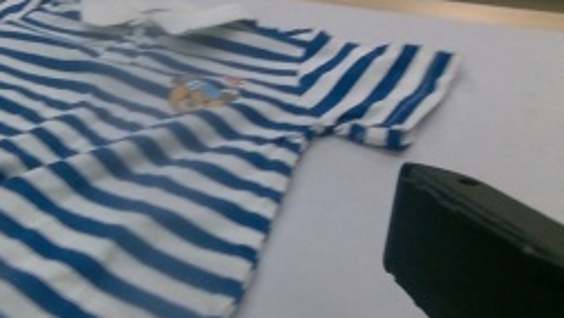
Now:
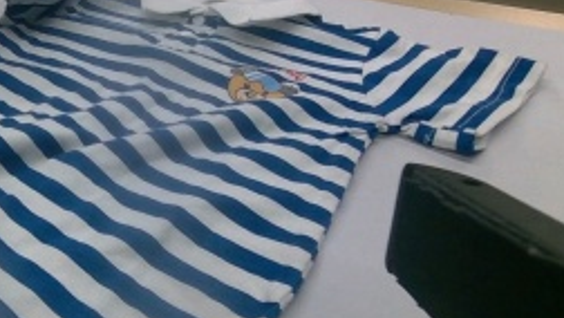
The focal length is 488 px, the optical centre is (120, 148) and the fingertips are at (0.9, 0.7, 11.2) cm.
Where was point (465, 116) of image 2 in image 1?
[393, 112]
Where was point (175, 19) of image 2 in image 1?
[116, 30]
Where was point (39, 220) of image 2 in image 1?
out of view
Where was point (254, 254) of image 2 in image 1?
[196, 268]
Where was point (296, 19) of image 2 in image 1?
[233, 25]
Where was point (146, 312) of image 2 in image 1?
out of view
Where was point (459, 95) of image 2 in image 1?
[387, 91]
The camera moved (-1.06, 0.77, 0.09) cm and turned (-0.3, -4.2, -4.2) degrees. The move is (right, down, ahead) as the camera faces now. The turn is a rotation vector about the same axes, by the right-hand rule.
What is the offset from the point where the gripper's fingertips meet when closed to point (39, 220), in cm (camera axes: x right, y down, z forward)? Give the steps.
In image 1: out of view, so can't triangulate
Depth ≈ 20.0 cm
Right of the camera = (x - centre x) * depth / focal length = (39 - 120) * 20.0 / 488 = -3.3 cm
Down from the camera = (y - centre y) * depth / focal length = (220 - 148) * 20.0 / 488 = 3.0 cm
From the fingertips = (right, down, depth) - fingertips = (-3.3, 3.0, 20.0) - (0.9, 0.7, 11.2) = (-4.2, 2.3, 8.8) cm
Would the fingertips close on that exact spot? no
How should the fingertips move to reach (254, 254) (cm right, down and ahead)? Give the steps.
In image 1: (196, 268)
Lens distortion: small
Without the rotation = (196, 268) rotated by (0.3, 4.2, 4.2) degrees = (224, 274)
Disparity in x = 224 - 254 = -30 px
Pixels from centre = 224 - 120 = 104 px
Depth = (focal length * move right - pixels from centre * move ahead) / disparity = (488 * (-1.06) - 104 * 0.09) / (-30) = (-517.28 - 9.36) / (-30) = -526.64 / (-30) = 17.6 cm
Right of the camera = (x - centre x) * depth / focal length = (254 - 120) * 17.6 / 488 = 4.8 cm
Down from the camera = (y - centre y) * depth / focal length = (254 - 148) * 17.6 / 488 = 3.8 cm
From the fingertips = (right, down, depth) - fingertips = (4.8, 3.8, 17.6) - (0.9, 0.7, 11.2) = (3.9, 3.1, 6.4) cm
Would the fingertips close on that exact spot? no
